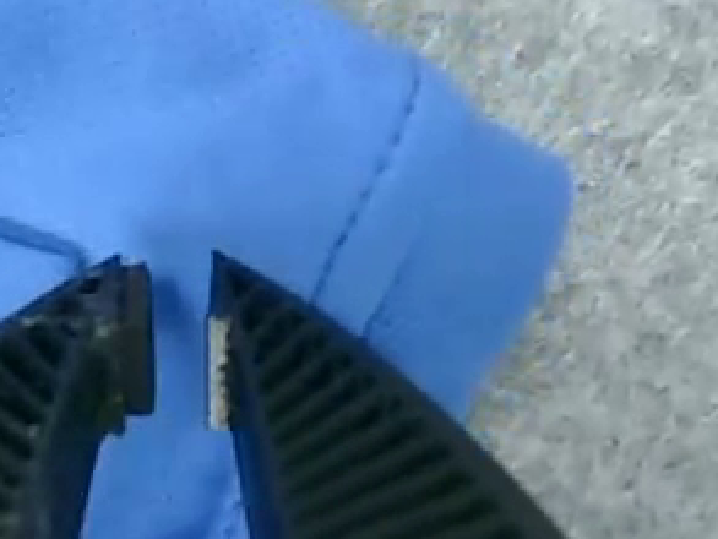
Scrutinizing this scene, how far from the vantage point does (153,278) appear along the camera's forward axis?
12.9cm

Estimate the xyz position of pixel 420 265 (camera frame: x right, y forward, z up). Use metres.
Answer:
(0.007, 0.136, 0.001)

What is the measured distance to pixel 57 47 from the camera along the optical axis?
0.379ft

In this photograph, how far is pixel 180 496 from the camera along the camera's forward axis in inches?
5.56

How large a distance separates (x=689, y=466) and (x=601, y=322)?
0.026 m

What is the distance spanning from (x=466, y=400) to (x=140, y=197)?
5.2 cm

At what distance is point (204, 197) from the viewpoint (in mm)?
126

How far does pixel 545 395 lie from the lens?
15.5 centimetres

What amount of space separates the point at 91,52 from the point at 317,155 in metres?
0.028

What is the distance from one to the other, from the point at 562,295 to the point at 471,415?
0.020 meters

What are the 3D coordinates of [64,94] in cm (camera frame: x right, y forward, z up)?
(-3.2, 11.8, 1.9)

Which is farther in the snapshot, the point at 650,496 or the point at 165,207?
the point at 650,496

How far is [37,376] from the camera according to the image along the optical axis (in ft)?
0.347

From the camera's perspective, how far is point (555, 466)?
15.9cm

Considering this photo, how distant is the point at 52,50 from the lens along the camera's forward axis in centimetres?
11.6

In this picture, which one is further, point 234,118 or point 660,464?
point 660,464

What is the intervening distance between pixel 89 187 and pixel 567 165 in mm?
60

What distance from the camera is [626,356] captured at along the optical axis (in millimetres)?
155

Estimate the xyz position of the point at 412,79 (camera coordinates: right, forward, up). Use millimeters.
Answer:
(6, 126, 21)

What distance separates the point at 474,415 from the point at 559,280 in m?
0.021
